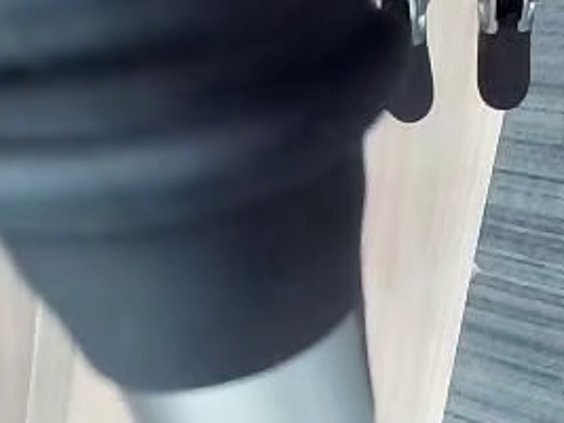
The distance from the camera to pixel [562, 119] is 568mm.
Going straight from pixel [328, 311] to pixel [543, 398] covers 586mm.
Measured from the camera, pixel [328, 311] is 69mm away.
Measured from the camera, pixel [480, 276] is 614mm away.
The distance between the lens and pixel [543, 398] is 575mm.
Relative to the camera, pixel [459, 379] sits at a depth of 626mm.
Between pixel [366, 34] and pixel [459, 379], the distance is 619mm.
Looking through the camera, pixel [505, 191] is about 599mm away.
